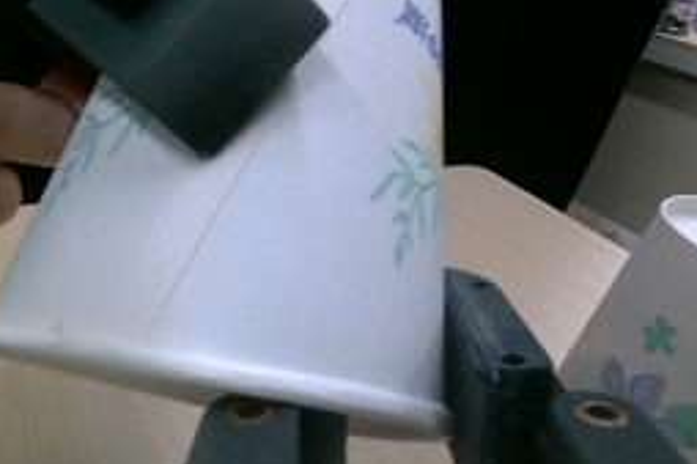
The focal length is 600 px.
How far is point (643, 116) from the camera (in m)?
1.520
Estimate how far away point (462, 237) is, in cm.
52.8
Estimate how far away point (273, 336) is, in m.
0.071
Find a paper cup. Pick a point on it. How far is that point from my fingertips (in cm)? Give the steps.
Where the fingertips would meet: pixel (383, 317), depth ≈ 11.2 cm
Paper cup: pixel (223, 275), depth ≈ 7.1 cm
Ahead = object depth - fingertip depth = 7.1 - 11.2 = -4.1 cm
Right of the fingertips ≈ -2.2 cm
Down from the fingertips ≈ -0.7 cm
Straight-line distance = sqrt(ahead^2 + right^2 + down^2) = sqrt((-4.1)^2 + (-2.2)^2 + (-0.7)^2) = 4.7 cm
